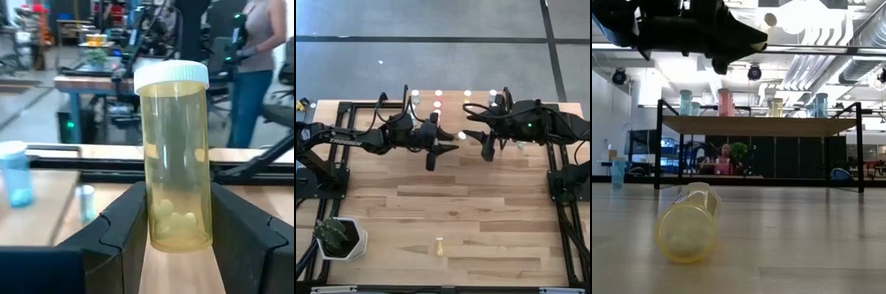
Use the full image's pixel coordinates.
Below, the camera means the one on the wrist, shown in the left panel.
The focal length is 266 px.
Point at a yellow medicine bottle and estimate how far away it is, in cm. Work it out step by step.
Pixel: (174, 155)
Edge pixels: (170, 59), (176, 252)
Apparent size = √((176 - 170)² + (252 - 59)²) = 193 px
Real size ≈ 6.8 cm
Distance = focal length · real size / apparent size = 266 · 6.8 / 193 = 9.4 cm
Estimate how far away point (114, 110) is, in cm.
280.5
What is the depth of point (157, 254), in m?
0.40
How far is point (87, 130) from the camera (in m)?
1.94
